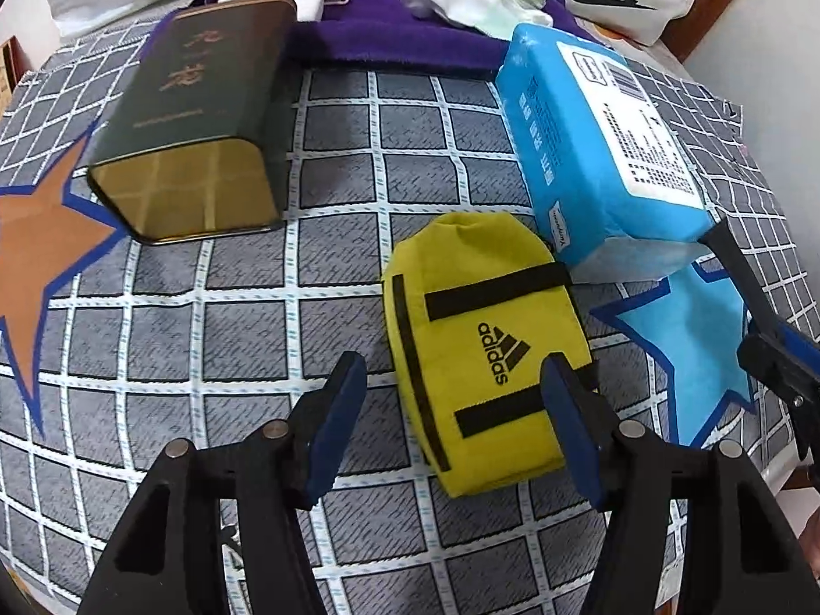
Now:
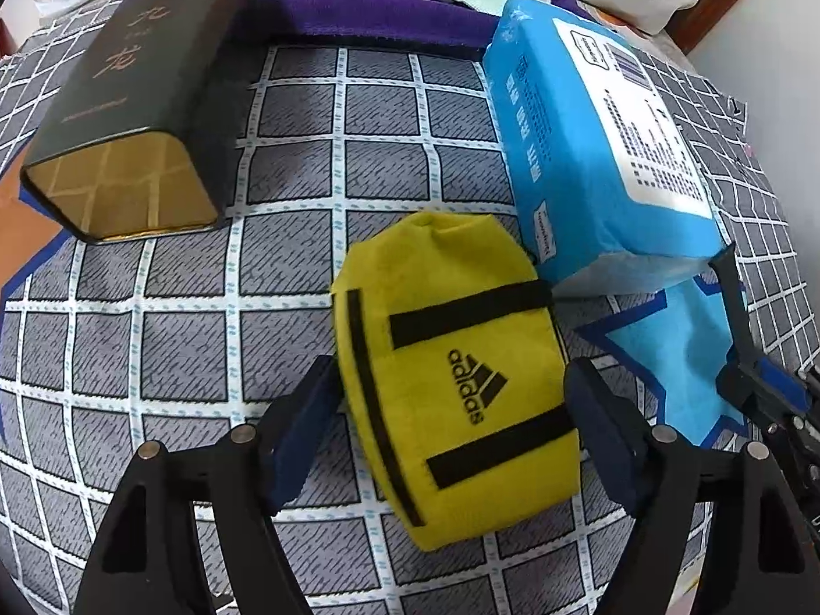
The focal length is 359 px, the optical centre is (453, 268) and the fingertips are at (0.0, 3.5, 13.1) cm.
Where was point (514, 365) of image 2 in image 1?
[536, 335]
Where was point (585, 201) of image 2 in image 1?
[591, 196]
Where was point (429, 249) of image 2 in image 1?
[459, 242]
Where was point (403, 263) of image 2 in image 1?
[437, 254]
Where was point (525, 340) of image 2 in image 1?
[546, 315]
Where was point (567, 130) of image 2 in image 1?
[573, 139]
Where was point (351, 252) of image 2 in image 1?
[395, 248]
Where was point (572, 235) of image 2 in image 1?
[582, 226]
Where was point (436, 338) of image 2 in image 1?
[467, 313]
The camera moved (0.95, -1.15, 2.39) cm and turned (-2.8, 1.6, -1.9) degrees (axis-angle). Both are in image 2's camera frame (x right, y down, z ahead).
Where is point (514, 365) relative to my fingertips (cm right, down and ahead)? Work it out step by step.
Match in image 1: (536, 335)
Lens distortion: small
With the camera's turn undone = (536, 335) rotated by (2.8, -1.6, 1.9) degrees = (523, 319)
Parallax in y = 319 - 365 = -46 px
Pixels from centre = 319 - 268 = 51 px
Depth = (focal length * move down - pixels from centre * move ahead) / parallax = (359 * (-1.15) - 51 * 2.39) / (-46) = (-412.85 - 121.89) / (-46) = -534.74 / (-46) = 11.6 cm
Right of the camera = (x - centre x) * depth / focal length = (514 - 453) * 11.6 / 359 = 2.0 cm
Down from the camera = (y - centre y) * depth / focal length = (365 - 268) * 11.6 / 359 = 3.1 cm
From the fingertips = (right, down, depth) - fingertips = (2.0, 3.1, 11.6) - (0.0, 3.5, 13.1) = (2.0, -0.4, -1.5) cm
Between the fingers? maybe
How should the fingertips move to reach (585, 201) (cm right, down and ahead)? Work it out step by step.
Match in image 1: (591, 196)
Lens distortion: small
With the camera's turn undone = (591, 196) rotated by (2.8, -1.6, 1.9) degrees = (584, 183)
Parallax in y = 183 - 201 = -18 px
Pixels from centre = 183 - 268 = -85 px
Depth = (focal length * move down - pixels from centre * move ahead) / parallax = (359 * (-1.15) - (-85) * 2.39) / (-18) = (-412.85 - (-203.15)) / (-18) = -209.7 / (-18) = 11.6 cm
Right of the camera: about 4.6 cm
Down from the camera: about -2.3 cm
From the fingertips = (right, down, depth) - fingertips = (4.6, -2.3, 11.6) - (0.0, 3.5, 13.1) = (4.6, -5.8, -1.5) cm
Between the fingers? no
